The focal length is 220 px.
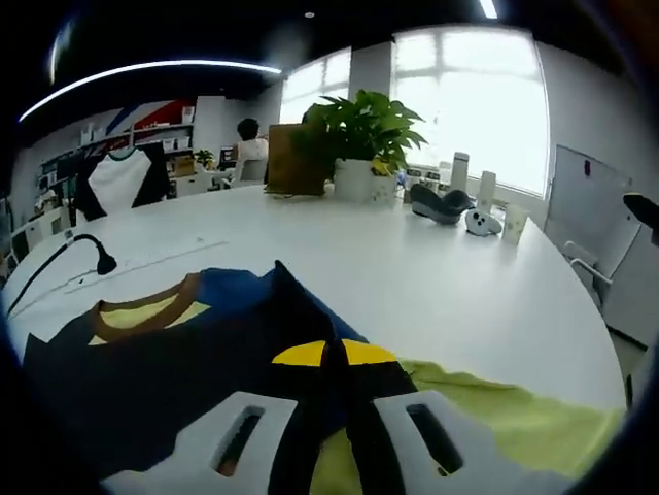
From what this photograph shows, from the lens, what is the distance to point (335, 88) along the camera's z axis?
8.405 feet

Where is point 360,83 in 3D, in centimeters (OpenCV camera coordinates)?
(30.9, -205.8, 219.5)

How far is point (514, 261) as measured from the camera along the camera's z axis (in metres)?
0.297

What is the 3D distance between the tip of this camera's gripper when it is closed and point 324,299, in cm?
6.9

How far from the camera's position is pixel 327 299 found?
0.193 metres

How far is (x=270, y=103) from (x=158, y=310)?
15.725 feet

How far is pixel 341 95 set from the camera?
2519mm

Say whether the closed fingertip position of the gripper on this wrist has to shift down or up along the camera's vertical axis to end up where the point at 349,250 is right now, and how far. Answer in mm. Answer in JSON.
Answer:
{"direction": "up", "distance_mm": 43}

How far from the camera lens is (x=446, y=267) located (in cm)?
26.6

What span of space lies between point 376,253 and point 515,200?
6.446ft

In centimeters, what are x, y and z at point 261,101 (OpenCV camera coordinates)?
(-170.4, -321.1, 389.0)

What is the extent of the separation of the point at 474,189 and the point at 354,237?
6.245 feet

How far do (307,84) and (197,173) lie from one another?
2.340 m

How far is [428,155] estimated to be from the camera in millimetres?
1978

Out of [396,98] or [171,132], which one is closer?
[396,98]

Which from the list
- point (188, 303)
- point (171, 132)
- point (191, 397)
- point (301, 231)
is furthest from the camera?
point (171, 132)

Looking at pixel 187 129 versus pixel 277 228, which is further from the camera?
pixel 187 129

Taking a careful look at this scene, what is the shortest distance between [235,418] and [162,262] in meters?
0.269

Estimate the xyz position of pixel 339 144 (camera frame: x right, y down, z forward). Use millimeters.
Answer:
(7, -289, 584)

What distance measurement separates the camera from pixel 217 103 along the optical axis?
11.869ft

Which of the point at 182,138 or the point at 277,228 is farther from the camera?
the point at 182,138

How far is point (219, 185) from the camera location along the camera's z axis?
7.492 ft

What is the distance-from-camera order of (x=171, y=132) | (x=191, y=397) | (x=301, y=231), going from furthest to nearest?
(x=171, y=132) > (x=301, y=231) > (x=191, y=397)

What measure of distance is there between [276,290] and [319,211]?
335 mm

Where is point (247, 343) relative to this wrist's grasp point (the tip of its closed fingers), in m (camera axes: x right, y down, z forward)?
(-0.058, 0.017, 0.003)

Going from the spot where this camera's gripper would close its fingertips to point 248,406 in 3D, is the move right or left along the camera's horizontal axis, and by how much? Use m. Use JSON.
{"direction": "left", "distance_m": 0.026}

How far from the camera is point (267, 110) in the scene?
3.791 metres
